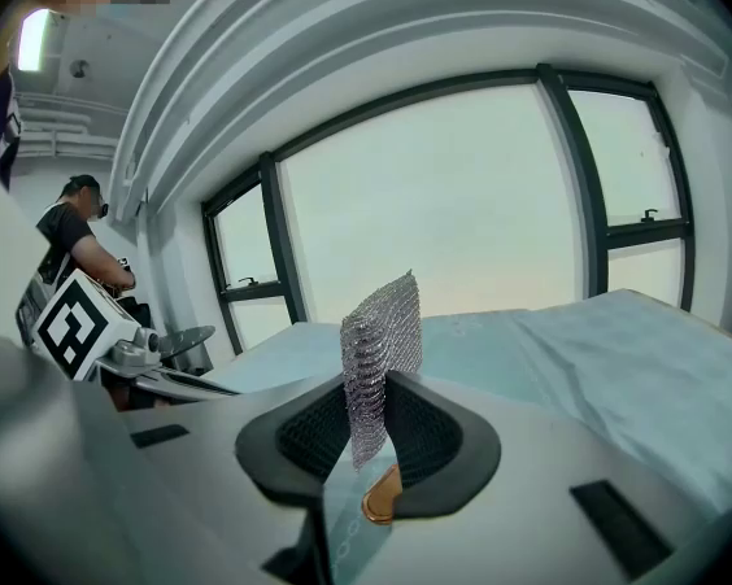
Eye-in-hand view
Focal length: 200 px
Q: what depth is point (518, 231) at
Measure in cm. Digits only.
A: 72
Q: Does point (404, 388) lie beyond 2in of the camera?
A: yes
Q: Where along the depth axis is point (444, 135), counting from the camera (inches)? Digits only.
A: 28
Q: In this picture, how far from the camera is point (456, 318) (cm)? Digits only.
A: 60
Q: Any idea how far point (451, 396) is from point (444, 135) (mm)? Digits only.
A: 1060
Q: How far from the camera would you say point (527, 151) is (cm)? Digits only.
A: 59
